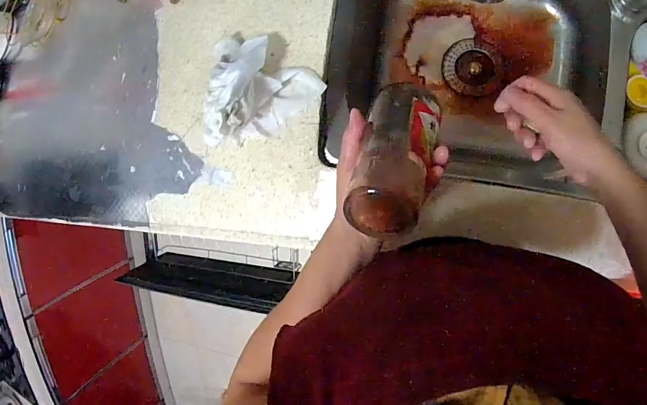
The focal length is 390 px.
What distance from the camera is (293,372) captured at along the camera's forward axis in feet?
0.666

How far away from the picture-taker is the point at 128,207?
626mm

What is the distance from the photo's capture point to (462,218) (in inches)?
18.32

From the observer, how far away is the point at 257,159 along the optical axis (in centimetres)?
53.2

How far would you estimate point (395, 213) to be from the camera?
1.007 feet

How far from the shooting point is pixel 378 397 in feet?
0.589

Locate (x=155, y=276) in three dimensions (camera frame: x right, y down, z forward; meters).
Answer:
(-0.454, 0.171, 0.954)

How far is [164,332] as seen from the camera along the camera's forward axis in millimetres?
1614

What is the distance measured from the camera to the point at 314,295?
0.364 metres

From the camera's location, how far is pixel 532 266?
279 mm

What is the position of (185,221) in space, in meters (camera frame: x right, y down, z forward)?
(-0.219, 0.022, 0.586)
